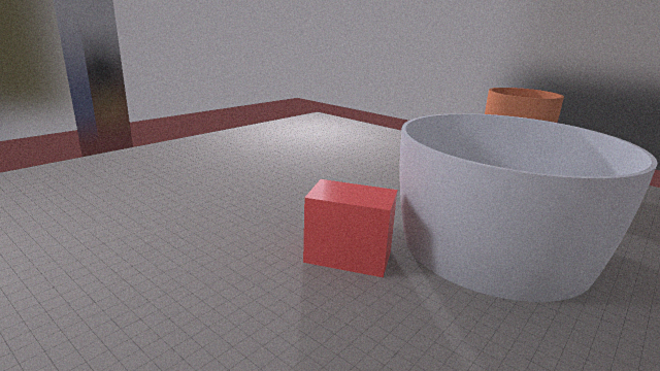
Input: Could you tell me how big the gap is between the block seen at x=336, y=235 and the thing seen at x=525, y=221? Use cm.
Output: 0.8
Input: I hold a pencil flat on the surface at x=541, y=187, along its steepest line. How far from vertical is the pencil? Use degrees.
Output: 1
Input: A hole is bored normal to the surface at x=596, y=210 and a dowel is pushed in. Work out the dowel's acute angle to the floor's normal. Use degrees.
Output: 86
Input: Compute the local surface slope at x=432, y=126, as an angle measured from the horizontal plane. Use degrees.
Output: 88
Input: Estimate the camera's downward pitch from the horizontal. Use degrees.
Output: 22
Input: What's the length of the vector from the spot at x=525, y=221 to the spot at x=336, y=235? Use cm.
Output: 16.9
